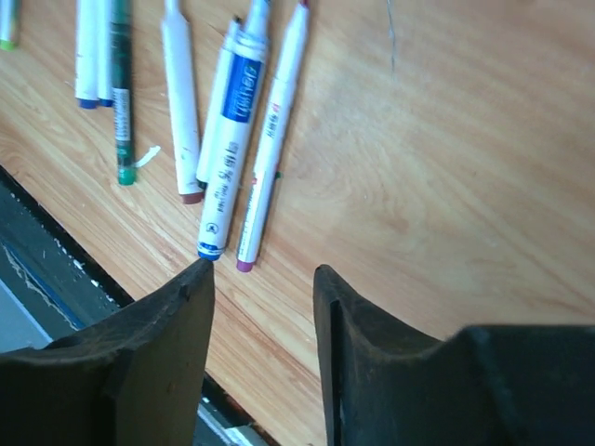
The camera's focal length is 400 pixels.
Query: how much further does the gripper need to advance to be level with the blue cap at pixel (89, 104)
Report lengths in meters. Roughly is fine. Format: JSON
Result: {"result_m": 0.13}
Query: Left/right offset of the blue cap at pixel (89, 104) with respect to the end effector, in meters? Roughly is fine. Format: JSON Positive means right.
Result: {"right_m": -0.11}
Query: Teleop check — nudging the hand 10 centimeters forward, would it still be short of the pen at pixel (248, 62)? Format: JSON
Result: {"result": false}
